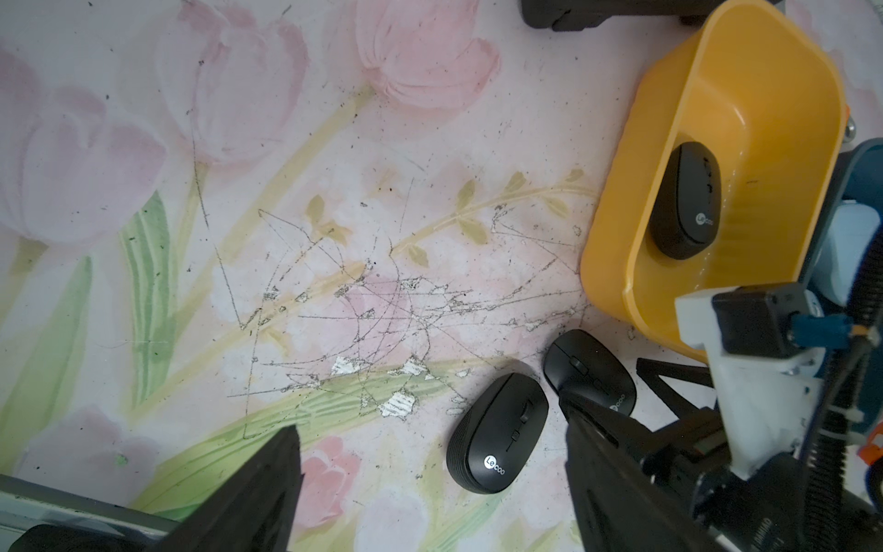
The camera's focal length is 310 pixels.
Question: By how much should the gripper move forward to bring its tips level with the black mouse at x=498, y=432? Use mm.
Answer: about 97 mm

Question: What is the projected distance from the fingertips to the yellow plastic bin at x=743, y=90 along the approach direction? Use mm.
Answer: about 259 mm

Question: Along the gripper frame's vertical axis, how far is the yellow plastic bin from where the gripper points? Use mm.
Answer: up 98 mm

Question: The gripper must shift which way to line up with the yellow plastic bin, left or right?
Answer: right

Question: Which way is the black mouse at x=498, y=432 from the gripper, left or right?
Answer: right

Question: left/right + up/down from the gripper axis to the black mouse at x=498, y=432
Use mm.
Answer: right 47 mm, down 123 mm

